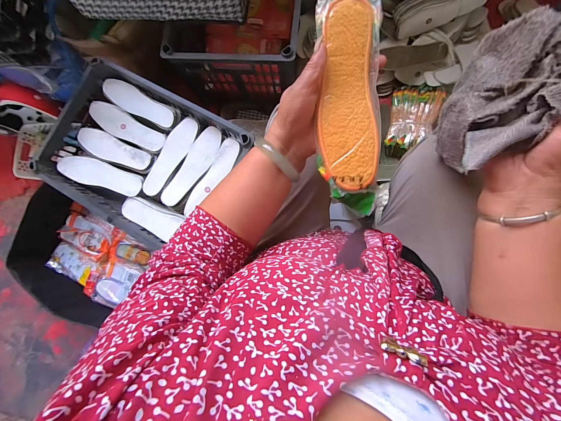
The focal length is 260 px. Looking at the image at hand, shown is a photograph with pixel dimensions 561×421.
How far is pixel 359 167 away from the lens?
1.020 feet

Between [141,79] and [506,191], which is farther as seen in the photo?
[141,79]

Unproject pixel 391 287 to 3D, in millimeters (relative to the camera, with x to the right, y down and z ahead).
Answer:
(102, 71, 240)

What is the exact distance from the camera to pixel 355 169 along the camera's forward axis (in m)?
0.31

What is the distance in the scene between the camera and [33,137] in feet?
2.87

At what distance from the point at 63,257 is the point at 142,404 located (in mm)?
954

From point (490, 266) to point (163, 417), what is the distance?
334mm

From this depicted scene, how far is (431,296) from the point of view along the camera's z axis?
11.57 inches

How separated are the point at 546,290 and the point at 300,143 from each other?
288mm

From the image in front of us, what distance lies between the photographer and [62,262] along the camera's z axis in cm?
82.8

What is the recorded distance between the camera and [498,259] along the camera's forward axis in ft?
0.92

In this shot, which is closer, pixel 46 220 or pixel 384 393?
pixel 384 393

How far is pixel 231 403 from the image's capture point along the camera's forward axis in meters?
0.14

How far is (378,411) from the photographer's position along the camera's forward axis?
0.515 ft

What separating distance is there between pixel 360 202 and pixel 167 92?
1.789 feet

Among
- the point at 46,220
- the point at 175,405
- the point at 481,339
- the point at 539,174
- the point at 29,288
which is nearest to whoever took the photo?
the point at 175,405

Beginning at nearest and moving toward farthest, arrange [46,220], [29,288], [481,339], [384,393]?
[384,393] → [481,339] → [29,288] → [46,220]

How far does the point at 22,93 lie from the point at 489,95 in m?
1.19

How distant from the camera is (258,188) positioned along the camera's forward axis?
303 mm

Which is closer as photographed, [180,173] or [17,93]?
[180,173]

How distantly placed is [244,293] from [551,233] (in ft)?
0.97

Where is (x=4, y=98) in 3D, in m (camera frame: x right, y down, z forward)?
(-0.854, -0.346, 0.758)

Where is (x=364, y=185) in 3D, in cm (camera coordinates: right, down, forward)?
(10.2, -3.1, 31.4)
